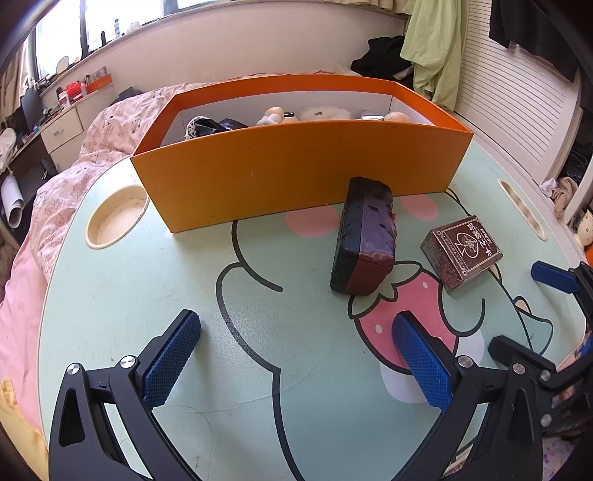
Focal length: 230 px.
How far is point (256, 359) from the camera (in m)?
0.098
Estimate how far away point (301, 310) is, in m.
0.114
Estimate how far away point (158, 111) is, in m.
0.559
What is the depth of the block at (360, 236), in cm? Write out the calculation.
True size ≈ 2.5 cm
Edge pixels: (338, 233), (395, 243)
Apparent size = √((395 - 338)² + (243 - 233)²) = 58 px
Distance from the camera = focal length × true size / apparent size = 230 × 2.5 / 58 = 9.9 cm
